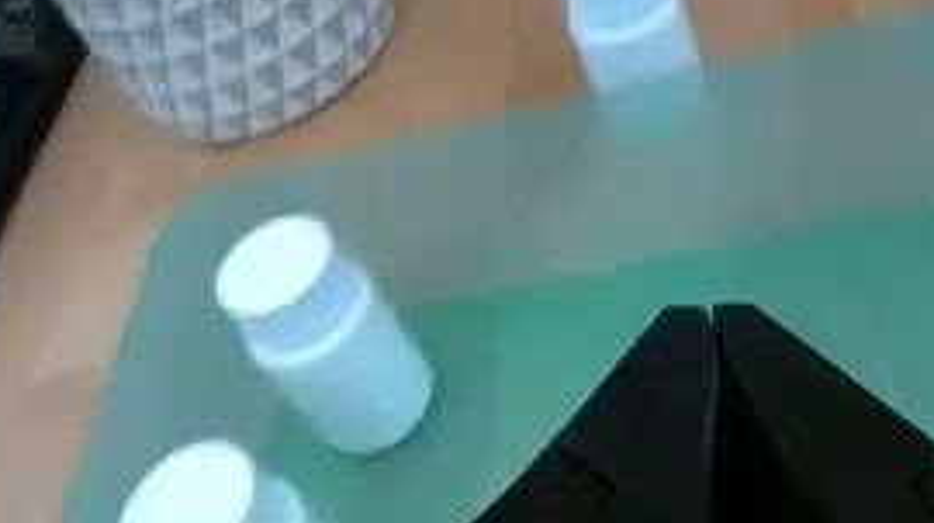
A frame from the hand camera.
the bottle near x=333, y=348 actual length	7.7 centimetres
